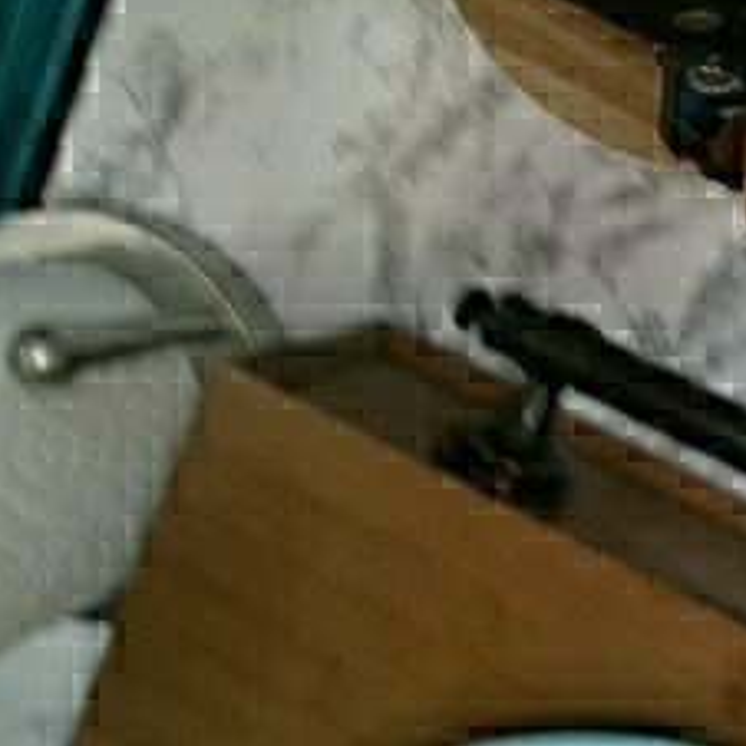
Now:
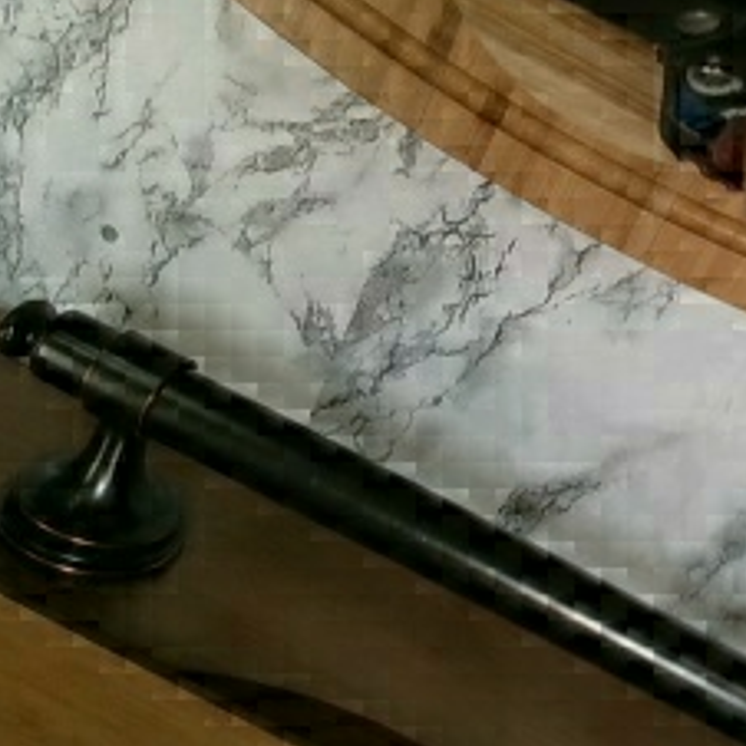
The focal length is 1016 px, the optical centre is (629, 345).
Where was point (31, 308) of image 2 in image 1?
[475, 290]
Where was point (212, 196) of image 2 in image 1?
[571, 227]
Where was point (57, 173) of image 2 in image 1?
[442, 213]
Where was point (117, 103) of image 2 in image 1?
[498, 156]
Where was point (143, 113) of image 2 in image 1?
[519, 163]
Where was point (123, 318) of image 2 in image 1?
hidden
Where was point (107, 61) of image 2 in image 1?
[494, 123]
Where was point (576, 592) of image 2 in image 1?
out of view
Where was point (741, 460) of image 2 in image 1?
out of view
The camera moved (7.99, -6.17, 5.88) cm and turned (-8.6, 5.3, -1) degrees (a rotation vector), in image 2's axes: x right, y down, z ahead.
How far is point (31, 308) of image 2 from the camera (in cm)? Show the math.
In image 1: (475, 290)
Lens distortion: small
Corrected for the turn = (475, 290) rotated by (8.6, -5.3, 1) degrees = (375, 128)
Parallax in x = 375 − 31 = 344 px
Pixels from centre = 375 − 629 = -254 px
Depth = (focal length × move right − pixels from centre × move ahead) / parallax = (1016 × 7.99 − (-254) × 5.88) / 344 = (8117.84 − (-1493.52)) / 344 = 9611.36 / 344 = 27.9 cm
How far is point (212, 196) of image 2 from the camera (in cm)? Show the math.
In image 1: (571, 227)
Lens distortion: small
Corrected for the turn = (571, 227) rotated by (8.6, -5.3, 1) degrees = (476, 65)
Parallax in x = 476 − 212 = 264 px
Pixels from centre = 476 − 629 = -153 px
Depth = (focal length × move right − pixels from centre × move ahead) / parallax = (1016 × 7.99 − (-153) × 5.88) / 264 = (8117.84 − (-899.64)) / 264 = 9017.48 / 264 = 34.2 cm
